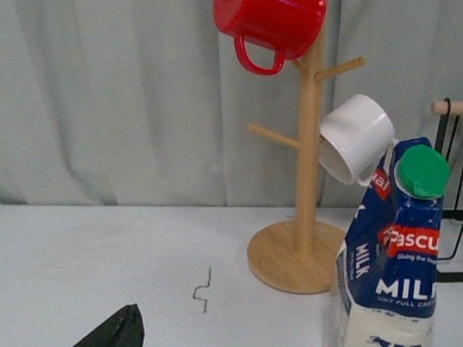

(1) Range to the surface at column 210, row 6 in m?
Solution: 0.492 m
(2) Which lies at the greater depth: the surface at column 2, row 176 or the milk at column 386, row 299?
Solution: the surface at column 2, row 176
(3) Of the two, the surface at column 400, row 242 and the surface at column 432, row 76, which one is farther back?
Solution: the surface at column 432, row 76
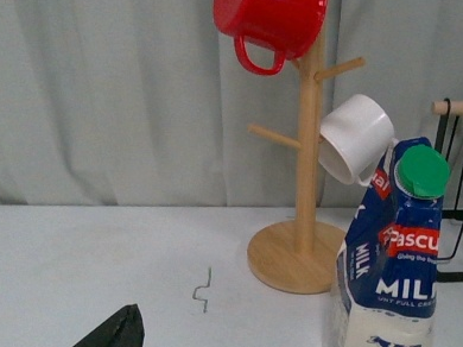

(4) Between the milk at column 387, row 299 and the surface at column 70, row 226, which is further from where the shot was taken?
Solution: the surface at column 70, row 226
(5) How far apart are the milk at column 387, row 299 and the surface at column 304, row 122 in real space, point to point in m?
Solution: 0.204 m
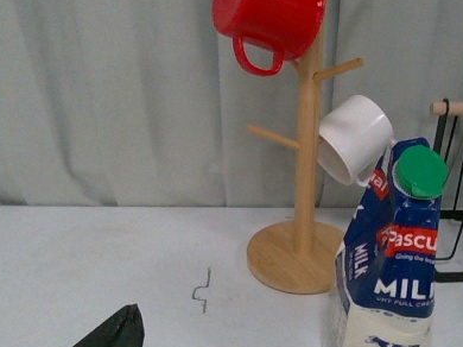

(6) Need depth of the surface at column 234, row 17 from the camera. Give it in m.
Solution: 0.366 m
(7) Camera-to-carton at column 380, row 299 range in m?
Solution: 0.289 m
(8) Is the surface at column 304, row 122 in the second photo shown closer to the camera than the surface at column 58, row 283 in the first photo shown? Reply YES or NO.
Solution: YES
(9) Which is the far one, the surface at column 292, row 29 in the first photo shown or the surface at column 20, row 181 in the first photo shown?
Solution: the surface at column 20, row 181 in the first photo shown
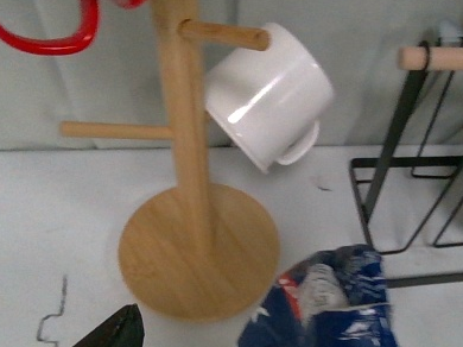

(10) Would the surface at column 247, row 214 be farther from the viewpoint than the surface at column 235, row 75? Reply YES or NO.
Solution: YES
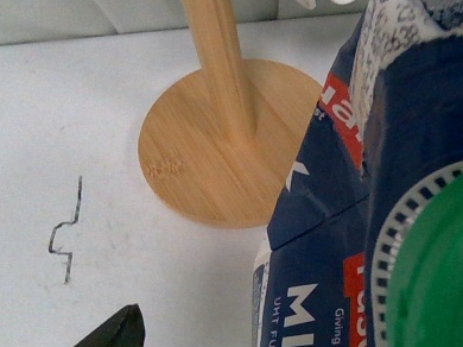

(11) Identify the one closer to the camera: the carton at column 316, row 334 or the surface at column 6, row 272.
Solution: the carton at column 316, row 334
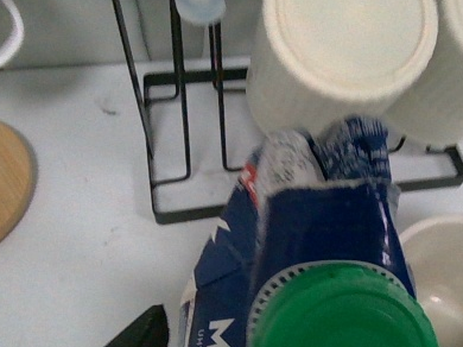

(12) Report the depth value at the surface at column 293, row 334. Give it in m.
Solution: 0.065 m
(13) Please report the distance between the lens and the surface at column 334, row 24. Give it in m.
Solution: 0.191 m
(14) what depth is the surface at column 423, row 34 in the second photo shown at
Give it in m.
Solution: 0.478 m
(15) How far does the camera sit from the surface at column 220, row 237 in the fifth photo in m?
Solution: 0.273 m
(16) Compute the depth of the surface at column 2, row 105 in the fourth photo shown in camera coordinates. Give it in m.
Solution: 0.390 m
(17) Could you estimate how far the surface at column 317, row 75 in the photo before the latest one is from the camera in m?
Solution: 0.327 m
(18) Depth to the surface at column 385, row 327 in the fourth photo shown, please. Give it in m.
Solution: 0.129 m
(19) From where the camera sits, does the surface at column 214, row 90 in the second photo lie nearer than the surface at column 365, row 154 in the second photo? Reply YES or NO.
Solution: NO
